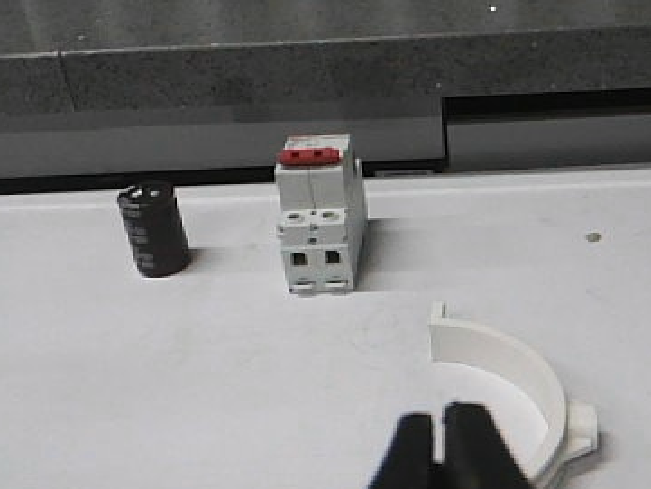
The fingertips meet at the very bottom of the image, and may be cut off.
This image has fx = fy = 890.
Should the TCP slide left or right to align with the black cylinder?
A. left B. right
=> A.
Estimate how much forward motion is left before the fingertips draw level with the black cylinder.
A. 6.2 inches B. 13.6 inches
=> B.
